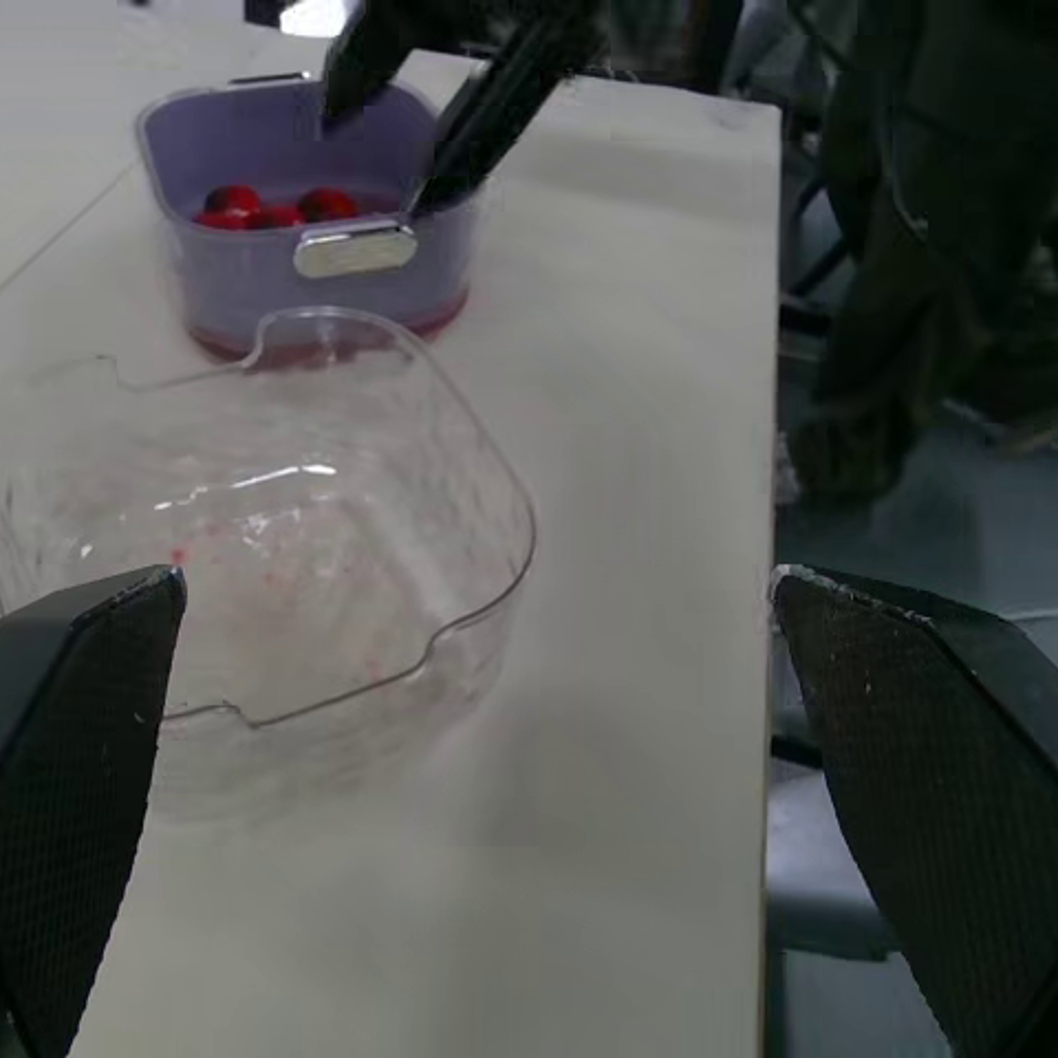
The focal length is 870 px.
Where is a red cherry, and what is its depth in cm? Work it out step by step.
Location: (327, 203)
Opposite edges: (298, 206), (353, 201)
Span in pixels = √((353 - 298)² + (206 - 201)²) = 55 px
Physical span ≈ 2.9 cm
Depth = focal length · physical span / span in pixels = 870 · 2.9 / 55 = 45.9 cm
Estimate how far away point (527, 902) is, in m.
0.25
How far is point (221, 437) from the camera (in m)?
0.37
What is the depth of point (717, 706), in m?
0.30
